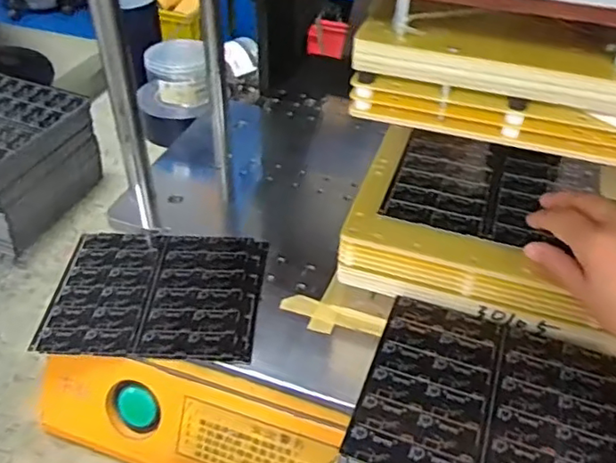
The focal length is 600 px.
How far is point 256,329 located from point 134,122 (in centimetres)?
22.6

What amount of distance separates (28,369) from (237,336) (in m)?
0.21

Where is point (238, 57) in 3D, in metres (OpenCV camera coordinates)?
(-0.096, -0.240, 0.824)

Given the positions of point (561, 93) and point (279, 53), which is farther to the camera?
point (279, 53)

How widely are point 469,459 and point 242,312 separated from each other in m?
0.22

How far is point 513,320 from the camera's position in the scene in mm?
446

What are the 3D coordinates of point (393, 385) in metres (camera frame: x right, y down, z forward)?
(0.057, 0.103, 0.399)

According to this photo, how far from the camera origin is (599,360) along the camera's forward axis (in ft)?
1.37

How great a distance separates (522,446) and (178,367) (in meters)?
0.25

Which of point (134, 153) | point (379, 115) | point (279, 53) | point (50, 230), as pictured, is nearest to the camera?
point (379, 115)

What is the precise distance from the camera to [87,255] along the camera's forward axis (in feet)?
1.77

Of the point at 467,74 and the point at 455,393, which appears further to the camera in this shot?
the point at 455,393

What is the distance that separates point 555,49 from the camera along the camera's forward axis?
1.165 ft

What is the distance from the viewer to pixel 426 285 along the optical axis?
452 mm

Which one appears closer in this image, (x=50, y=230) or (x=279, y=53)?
(x=50, y=230)

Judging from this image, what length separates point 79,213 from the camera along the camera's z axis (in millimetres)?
707

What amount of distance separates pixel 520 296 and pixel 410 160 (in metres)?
0.15

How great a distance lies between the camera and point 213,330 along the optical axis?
0.48 metres

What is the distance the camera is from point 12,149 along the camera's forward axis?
23.38 inches

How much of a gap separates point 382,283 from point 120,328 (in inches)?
8.44

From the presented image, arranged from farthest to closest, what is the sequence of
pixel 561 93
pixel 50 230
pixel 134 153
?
pixel 50 230
pixel 134 153
pixel 561 93

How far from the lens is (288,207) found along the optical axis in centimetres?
86.7

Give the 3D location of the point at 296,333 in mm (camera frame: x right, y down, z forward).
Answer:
(-9, 84, 492)
